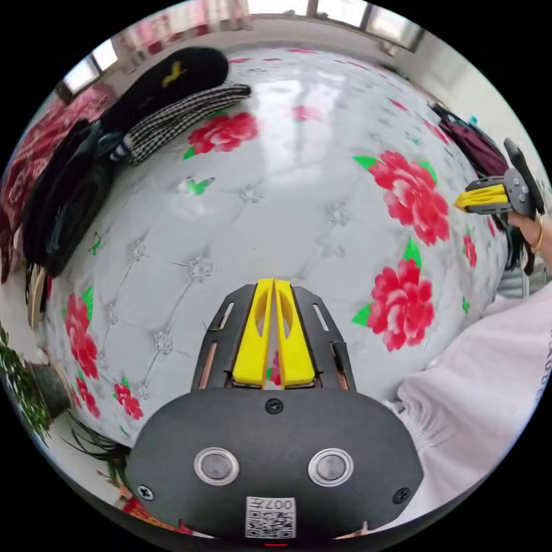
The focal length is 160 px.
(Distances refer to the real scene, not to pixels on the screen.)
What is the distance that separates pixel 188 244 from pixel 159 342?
0.454 feet

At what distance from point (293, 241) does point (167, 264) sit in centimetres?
16.5

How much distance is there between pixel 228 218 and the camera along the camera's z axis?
188mm

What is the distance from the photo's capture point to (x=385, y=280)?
0.597 feet

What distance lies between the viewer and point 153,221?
0.187 meters

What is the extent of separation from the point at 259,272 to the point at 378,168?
0.254 metres

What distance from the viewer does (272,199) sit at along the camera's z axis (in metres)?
0.190

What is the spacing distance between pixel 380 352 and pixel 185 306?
0.832ft

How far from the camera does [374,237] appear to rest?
7.32 inches

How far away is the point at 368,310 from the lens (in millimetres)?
178

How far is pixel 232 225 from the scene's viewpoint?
18.7 cm

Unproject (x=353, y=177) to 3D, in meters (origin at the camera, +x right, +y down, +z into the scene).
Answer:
(0.111, -0.150, 0.193)

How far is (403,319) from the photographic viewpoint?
0.579 feet

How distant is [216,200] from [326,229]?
14.8cm

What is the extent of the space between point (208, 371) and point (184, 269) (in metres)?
0.158

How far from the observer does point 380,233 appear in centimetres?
18.7

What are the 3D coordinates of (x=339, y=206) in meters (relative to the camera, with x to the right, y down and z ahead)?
(0.080, -0.097, 0.189)

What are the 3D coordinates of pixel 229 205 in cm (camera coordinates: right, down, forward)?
(-6.3, -9.6, 18.9)
